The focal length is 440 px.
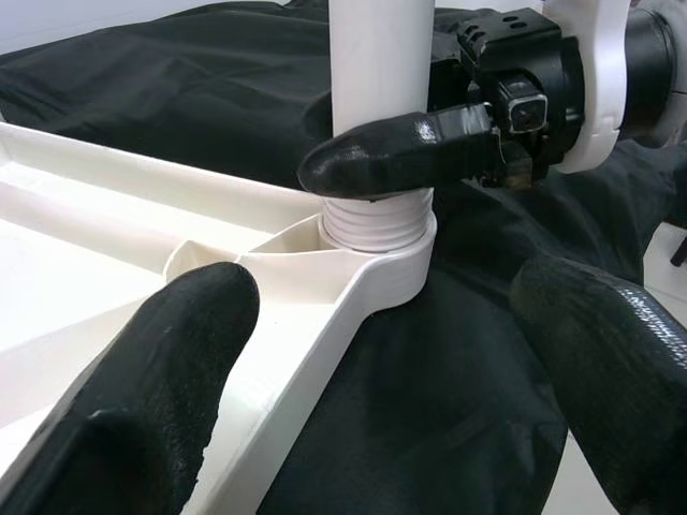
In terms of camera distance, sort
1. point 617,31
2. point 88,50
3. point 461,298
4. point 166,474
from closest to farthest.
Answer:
point 166,474, point 617,31, point 461,298, point 88,50

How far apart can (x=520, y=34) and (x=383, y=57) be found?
4.3 cm

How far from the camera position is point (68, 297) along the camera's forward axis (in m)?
0.194

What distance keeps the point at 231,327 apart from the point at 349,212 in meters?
0.091

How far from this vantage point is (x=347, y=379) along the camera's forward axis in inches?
7.11

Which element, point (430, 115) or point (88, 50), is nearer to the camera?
point (430, 115)

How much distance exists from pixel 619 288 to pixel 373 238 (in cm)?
10.6

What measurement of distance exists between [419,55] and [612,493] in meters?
0.129

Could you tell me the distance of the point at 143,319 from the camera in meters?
0.070

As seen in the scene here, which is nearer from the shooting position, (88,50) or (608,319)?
(608,319)

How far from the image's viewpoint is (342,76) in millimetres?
148

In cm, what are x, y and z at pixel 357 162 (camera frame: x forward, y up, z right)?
(14.2, 3.1, 0.4)

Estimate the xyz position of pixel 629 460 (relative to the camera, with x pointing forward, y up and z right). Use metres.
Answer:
(0.063, -0.030, 0.042)

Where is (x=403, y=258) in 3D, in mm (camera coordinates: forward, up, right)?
(176, -1, 23)

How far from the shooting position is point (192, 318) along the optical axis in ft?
0.240

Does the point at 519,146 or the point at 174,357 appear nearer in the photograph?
the point at 174,357

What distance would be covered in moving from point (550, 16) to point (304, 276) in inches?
4.96

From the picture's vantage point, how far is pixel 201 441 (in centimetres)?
7.2

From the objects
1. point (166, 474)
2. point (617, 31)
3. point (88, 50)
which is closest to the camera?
point (166, 474)

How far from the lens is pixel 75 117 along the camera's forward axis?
0.310 m

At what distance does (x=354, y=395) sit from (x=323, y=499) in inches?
1.66

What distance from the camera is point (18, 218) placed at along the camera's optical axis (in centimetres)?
23.2

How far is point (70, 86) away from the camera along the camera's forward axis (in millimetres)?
353
